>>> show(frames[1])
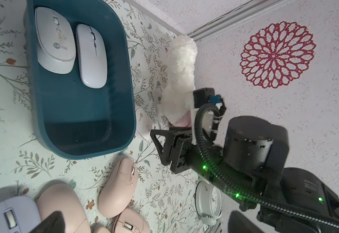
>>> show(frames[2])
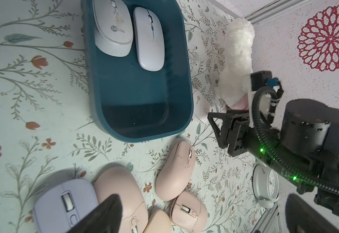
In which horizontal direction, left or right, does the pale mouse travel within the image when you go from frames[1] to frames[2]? right
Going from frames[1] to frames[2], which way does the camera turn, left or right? left
